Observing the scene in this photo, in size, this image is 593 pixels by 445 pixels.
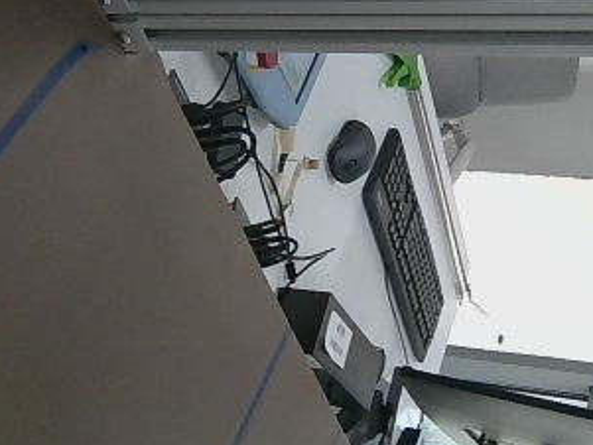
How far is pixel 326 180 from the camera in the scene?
3.948 feet

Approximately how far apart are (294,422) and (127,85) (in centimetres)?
43.3

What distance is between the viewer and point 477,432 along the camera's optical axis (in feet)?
4.120

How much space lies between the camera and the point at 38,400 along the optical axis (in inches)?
23.55

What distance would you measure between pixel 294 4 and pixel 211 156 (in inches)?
13.33

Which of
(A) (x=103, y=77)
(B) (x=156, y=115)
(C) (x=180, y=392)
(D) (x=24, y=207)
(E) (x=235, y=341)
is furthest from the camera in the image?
(E) (x=235, y=341)

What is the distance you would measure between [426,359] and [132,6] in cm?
116.5

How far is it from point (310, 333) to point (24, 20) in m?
0.592

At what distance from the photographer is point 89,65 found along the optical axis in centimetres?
61.1

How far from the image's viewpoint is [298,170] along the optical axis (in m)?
1.123

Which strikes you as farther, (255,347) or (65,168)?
(255,347)

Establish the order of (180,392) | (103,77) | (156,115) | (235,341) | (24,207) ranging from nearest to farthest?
(24,207) < (103,77) < (156,115) < (180,392) < (235,341)

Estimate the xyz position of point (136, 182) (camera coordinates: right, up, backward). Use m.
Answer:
(-0.113, 0.029, -0.668)

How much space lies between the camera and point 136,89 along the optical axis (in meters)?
0.658

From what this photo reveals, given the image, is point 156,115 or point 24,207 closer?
point 24,207

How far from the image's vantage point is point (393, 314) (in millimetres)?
1472

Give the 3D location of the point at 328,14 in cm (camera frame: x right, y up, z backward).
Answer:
(1.9, 12.4, -54.7)

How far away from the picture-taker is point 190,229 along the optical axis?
2.414 feet

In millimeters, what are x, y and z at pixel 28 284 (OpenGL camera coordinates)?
(-162, -38, -580)

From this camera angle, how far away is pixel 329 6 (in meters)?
0.538

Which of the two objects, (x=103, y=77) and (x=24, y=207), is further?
(x=103, y=77)

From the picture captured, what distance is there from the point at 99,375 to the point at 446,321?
1.176 metres

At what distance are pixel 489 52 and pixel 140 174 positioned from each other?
274mm
